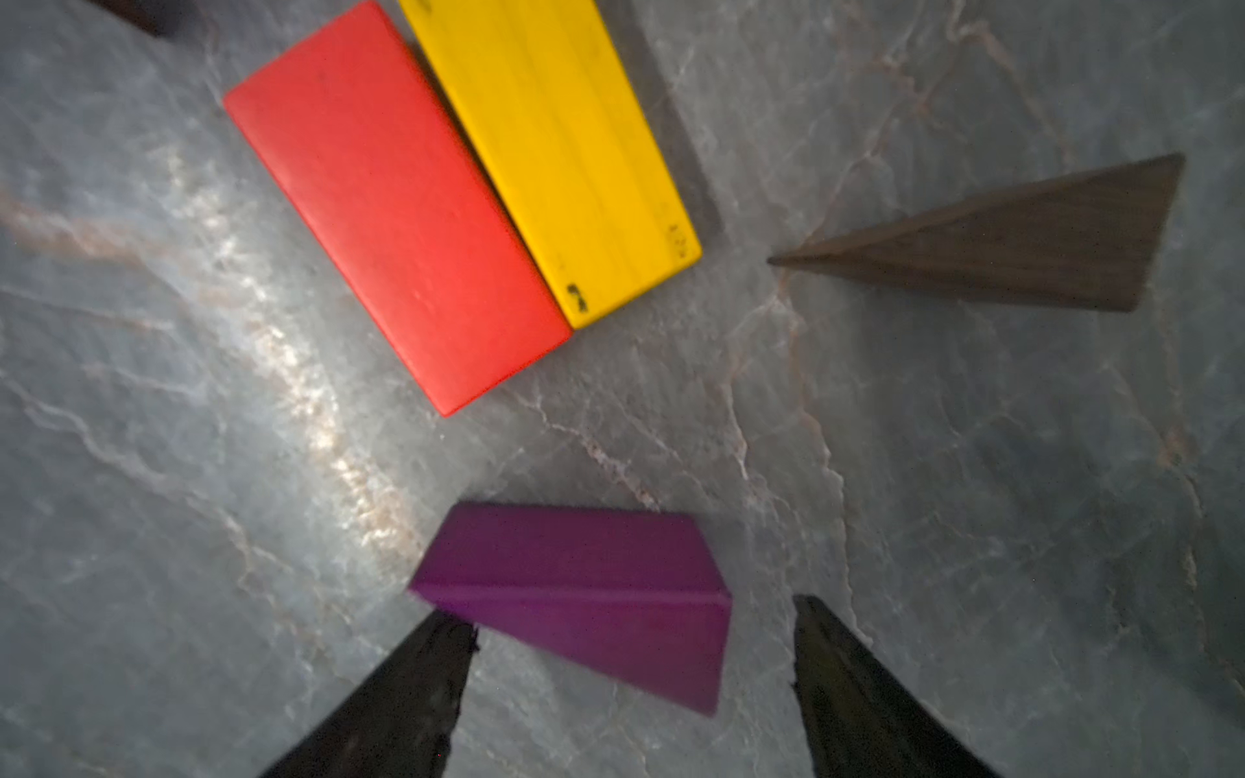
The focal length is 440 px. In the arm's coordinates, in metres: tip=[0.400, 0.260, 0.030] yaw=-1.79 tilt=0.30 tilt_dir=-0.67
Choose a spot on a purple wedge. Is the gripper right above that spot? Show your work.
Purple wedge: pixel (594, 593)
Spot straight below the gripper: (617, 577)
Gap right in the picture ≈ -0.008 m
Gap up in the picture ≈ 0.017 m, after correcting for the viewing angle (in raw pixels, the point is below the landing spot)
Picture right, in the arm's axes = (cos(yaw), sin(yaw)) = (cos(-1.79), sin(-1.79)) = (-0.217, -0.976)
Picture up, in the arm's axes = (-sin(yaw), cos(yaw)) = (0.976, -0.217)
Move = gap right × picture right + gap up × picture up = -0.008 × (-0.217, -0.976) + 0.017 × (0.976, -0.217) = (0.018, 0.004) m
Goal = tip + move = (0.400, 0.260) + (0.018, 0.004) = (0.418, 0.264) m
Length of the move = √(0.018² + 0.004²) = 0.018 m
Lined up (within 0.02 m)? 0.018 < 0.02, so yes
